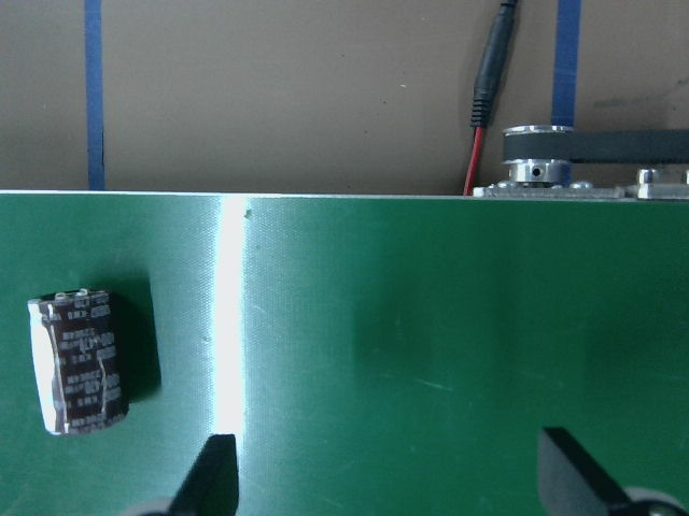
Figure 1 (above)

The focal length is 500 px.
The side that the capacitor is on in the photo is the left.
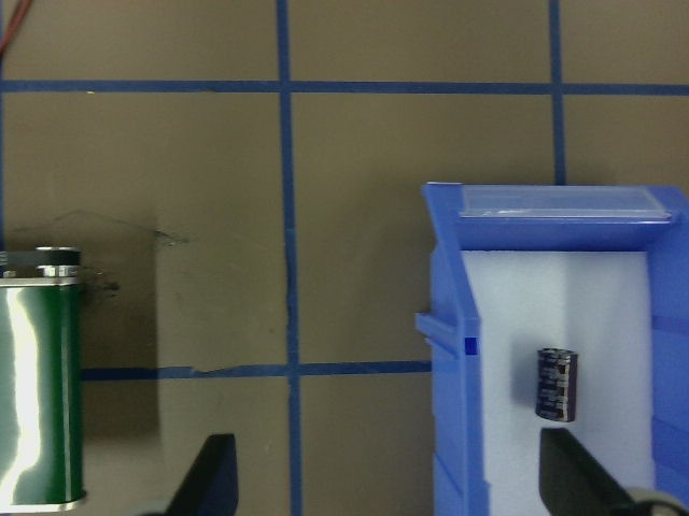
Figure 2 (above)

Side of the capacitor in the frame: right.
